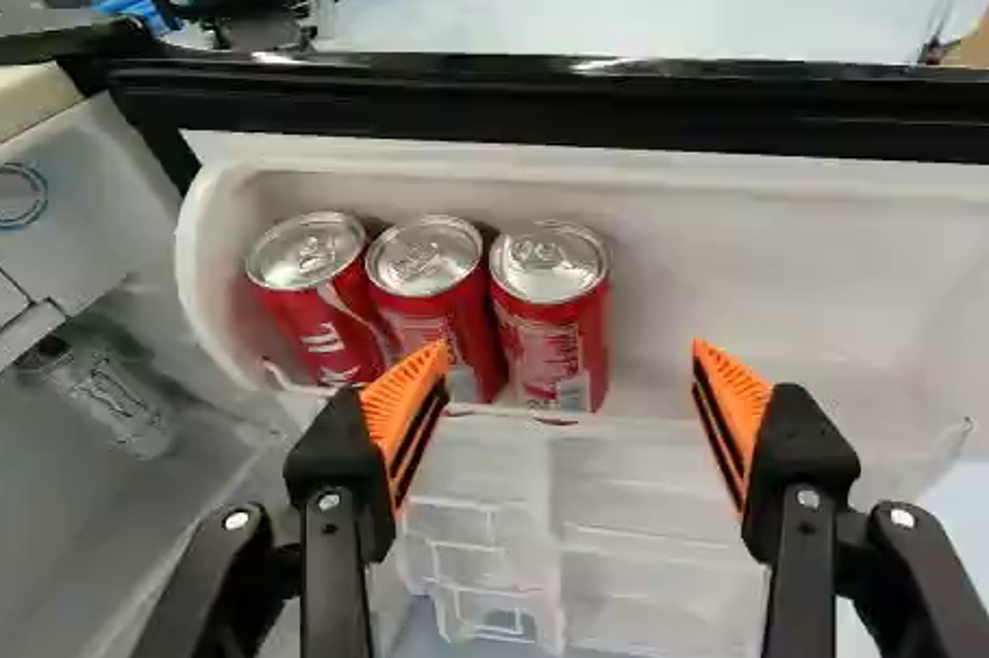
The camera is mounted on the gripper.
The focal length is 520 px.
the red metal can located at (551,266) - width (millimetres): 47
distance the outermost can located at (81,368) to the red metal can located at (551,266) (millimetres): 450
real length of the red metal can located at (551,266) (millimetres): 96
